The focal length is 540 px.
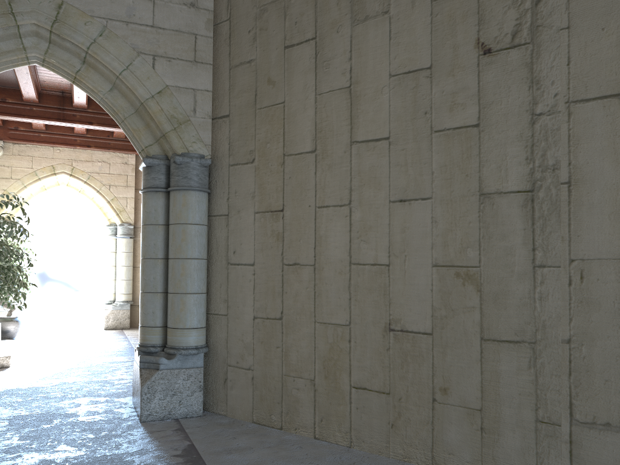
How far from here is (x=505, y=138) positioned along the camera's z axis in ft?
8.18

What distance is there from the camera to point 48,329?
344 inches

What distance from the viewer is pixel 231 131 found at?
144 inches

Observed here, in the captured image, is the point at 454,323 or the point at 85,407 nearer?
the point at 454,323

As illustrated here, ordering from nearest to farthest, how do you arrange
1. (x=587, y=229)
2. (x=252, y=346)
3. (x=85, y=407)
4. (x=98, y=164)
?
(x=587, y=229)
(x=252, y=346)
(x=85, y=407)
(x=98, y=164)

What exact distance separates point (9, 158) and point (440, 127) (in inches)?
306

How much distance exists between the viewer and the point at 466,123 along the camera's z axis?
2614 millimetres

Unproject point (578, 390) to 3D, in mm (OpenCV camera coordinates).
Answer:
(1137, 565, 2271)

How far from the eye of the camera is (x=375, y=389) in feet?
9.47

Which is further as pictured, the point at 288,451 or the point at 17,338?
the point at 17,338

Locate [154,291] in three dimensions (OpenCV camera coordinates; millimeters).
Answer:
(-1055, 231, 3644)

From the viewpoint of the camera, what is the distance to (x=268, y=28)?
11.4 feet

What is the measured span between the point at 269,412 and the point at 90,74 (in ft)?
8.15

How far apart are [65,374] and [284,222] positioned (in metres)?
3.00

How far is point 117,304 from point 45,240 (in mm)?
2477

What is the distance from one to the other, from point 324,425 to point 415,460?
23.1 inches

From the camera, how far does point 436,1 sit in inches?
108

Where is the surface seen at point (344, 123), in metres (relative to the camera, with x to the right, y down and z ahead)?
(0.20, -0.76, 3.07)

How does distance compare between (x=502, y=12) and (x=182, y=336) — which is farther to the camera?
(x=182, y=336)

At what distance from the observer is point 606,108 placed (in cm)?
224

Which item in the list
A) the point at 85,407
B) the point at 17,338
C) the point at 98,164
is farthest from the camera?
the point at 98,164

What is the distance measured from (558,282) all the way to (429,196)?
74 centimetres

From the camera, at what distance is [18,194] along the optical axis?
8344mm
